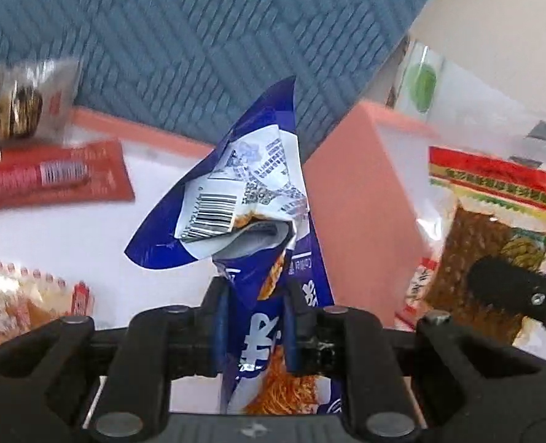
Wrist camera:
**Question:** Depth estimate for the spot at pixel x=76, y=186, please.
**Answer:** ~32.8 centimeters.

**Question:** Farther one, the spot at pixel x=319, y=78 or the spot at pixel x=59, y=269?
**Answer:** The spot at pixel x=319, y=78.

**Question:** What depth does the camera see the spot at pixel x=320, y=199 at?
**Answer:** ~39.7 centimeters.

**Question:** Can you tell how far the spot at pixel x=310, y=88 is from the camera?
**Answer:** ~36.3 centimeters.

**Question:** what depth is the spot at pixel x=112, y=70 at
**Answer:** ~32.9 centimeters.

